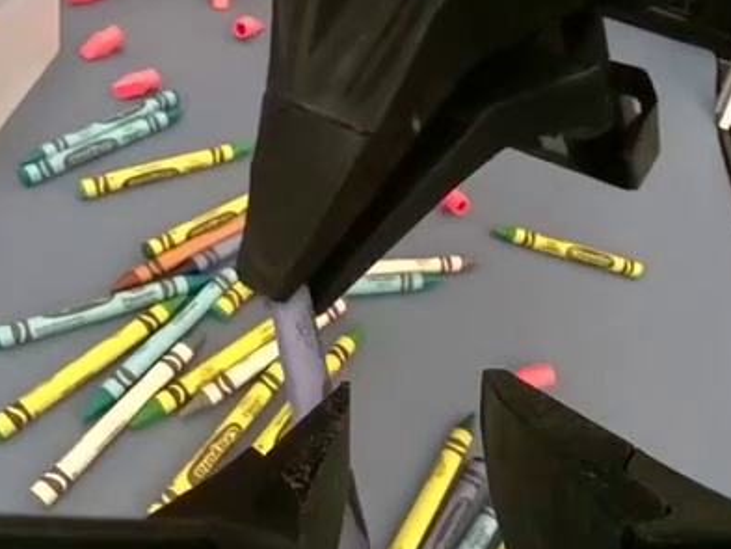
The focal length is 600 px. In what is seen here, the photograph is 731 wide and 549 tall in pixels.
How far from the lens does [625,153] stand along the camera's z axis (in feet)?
0.56

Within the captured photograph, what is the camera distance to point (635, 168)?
0.572 feet

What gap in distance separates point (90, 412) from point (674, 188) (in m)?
0.38

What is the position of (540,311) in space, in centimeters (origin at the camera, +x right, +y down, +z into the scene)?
(9.1, 2.0, 31.8)

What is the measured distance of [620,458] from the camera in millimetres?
71

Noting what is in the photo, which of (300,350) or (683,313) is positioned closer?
(300,350)

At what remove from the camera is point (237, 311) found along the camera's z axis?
10.63 inches

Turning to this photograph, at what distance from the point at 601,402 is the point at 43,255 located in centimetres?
26.9

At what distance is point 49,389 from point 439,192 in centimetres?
17.7

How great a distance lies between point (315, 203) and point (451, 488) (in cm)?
17.6

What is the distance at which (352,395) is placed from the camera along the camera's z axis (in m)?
0.26

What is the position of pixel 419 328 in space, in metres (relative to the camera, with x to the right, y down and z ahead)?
(0.026, 0.026, 0.291)

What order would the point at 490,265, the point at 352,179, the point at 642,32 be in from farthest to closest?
the point at 642,32 > the point at 490,265 > the point at 352,179

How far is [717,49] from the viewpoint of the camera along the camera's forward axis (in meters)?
0.53

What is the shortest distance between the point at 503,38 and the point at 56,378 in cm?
20.2

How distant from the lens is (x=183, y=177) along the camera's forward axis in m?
0.31

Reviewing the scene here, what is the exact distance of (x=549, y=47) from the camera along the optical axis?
124mm

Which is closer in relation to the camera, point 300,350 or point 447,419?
point 300,350

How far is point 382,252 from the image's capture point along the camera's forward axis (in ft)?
0.41

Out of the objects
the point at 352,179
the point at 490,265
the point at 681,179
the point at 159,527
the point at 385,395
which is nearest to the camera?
the point at 159,527

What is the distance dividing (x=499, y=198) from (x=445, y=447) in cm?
16.4

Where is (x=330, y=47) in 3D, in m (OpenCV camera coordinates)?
(-0.006, -0.041, 0.110)

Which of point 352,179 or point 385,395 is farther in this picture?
point 385,395
